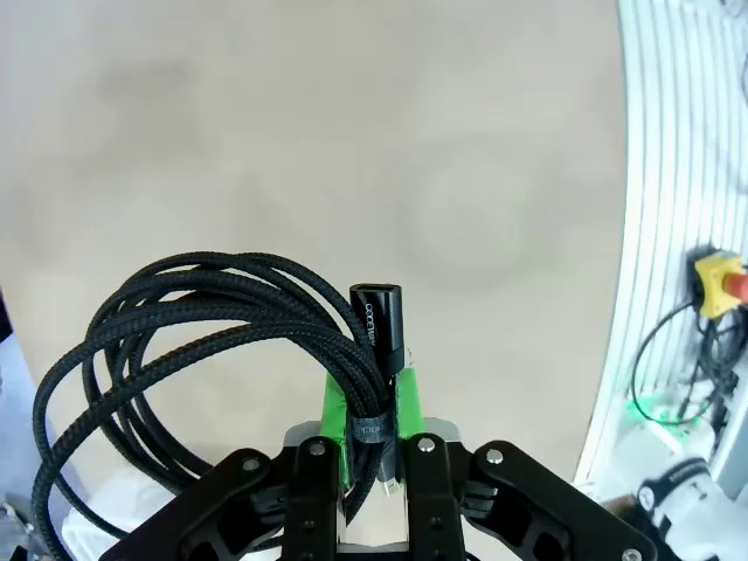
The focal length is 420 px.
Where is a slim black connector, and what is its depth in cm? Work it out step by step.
Position in the image: (383, 324)
Opposite edges: (375, 284), (379, 368)
Span in pixels = √((379 - 375)² + (368 - 284)²) = 84 px
True span ≈ 2.8 cm
Depth = focal length · true span / span in pixels = 420 · 2.8 / 84 = 14.0 cm
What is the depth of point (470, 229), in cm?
31.7
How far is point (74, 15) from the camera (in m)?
0.236
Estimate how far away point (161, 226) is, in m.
0.305
